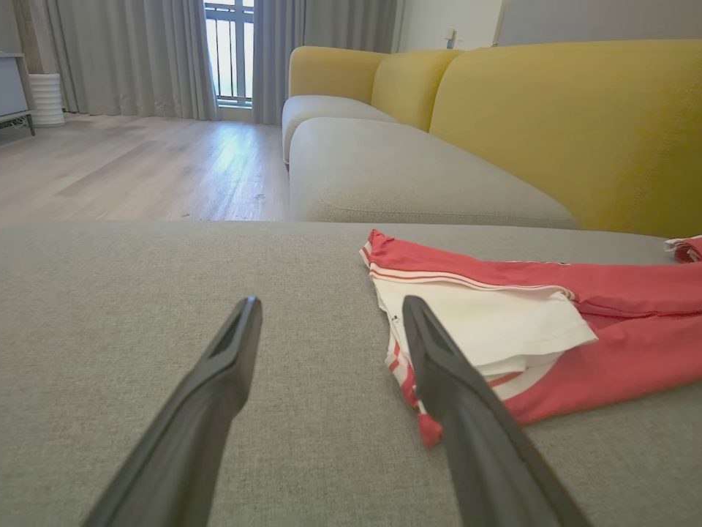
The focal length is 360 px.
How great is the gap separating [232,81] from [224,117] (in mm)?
343

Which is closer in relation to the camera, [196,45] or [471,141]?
[471,141]

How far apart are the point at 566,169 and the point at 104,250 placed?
35.88 inches

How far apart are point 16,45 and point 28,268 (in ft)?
11.303

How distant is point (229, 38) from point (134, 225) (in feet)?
11.793

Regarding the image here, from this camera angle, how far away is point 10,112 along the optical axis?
6.620 feet

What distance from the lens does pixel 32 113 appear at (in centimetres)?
222.4

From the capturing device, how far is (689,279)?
0.311 metres

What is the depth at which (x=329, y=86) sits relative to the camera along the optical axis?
260.7 centimetres

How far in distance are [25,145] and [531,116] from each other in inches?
104.93

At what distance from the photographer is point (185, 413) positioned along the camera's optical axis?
0.064 m

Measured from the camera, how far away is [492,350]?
0.733ft

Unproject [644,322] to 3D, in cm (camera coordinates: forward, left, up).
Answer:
(27.2, -22.0, -4.4)

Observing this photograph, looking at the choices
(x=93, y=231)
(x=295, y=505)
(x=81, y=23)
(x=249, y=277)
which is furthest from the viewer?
(x=81, y=23)

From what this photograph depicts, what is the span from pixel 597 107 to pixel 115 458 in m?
0.974

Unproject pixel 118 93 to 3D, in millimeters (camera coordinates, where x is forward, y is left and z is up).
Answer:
(3138, 2113, 1555)

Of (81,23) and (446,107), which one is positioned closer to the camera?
(446,107)

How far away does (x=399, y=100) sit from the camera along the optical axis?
6.580ft

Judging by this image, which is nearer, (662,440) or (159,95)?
(662,440)

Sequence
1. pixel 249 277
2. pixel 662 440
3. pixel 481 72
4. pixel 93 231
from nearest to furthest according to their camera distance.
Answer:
pixel 662 440 < pixel 249 277 < pixel 93 231 < pixel 481 72

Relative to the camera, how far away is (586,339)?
0.228 meters

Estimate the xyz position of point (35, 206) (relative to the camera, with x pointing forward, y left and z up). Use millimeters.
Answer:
(1291, 1223, 226)

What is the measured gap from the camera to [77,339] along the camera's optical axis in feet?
0.728
